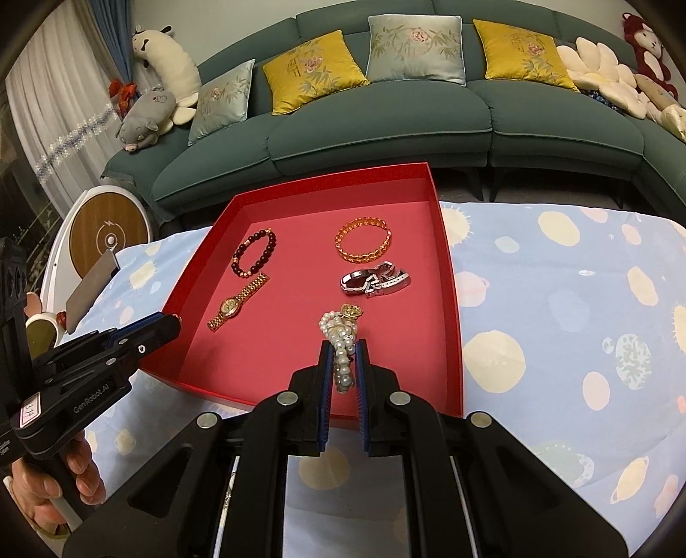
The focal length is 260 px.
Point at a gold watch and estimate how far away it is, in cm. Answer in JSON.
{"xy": [237, 302], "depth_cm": 24.2}
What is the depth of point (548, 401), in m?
0.119
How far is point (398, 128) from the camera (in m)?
0.644
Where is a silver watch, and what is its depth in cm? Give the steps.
Position in the image: (375, 278)
Opposite edges: (343, 291), (406, 271)
Size in pixels = sqrt((406 - 343)**2 + (291 - 271)**2) = 66 px
True size ~ 5.4 cm
Distance from the camera = focal length * true size / size in pixels = 260 * 5.4 / 66 = 21.3 cm
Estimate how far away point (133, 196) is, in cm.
93.1
